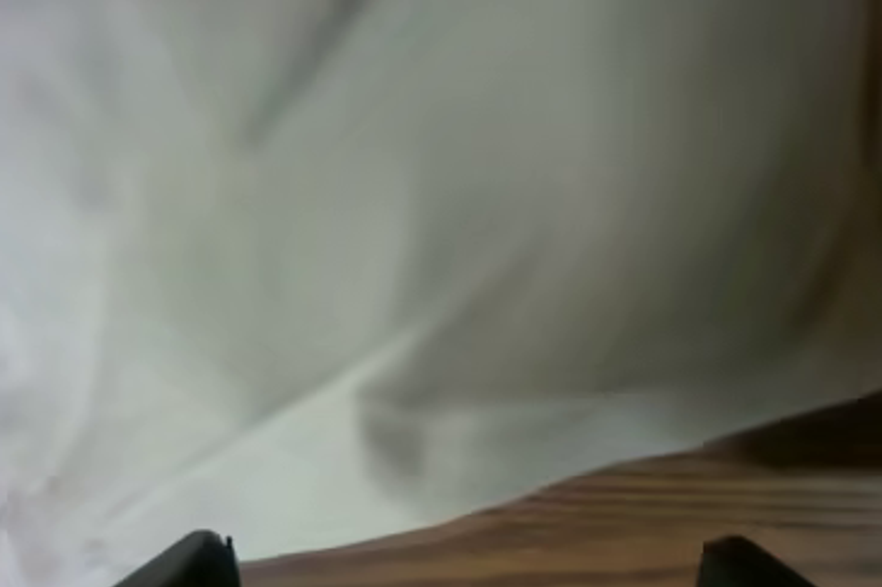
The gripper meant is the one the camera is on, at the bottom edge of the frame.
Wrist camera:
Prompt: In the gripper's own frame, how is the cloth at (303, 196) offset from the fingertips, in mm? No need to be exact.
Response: Left by 27 millimetres, up by 31 millimetres, forward by 51 millimetres

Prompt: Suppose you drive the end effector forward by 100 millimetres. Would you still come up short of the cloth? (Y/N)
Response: N

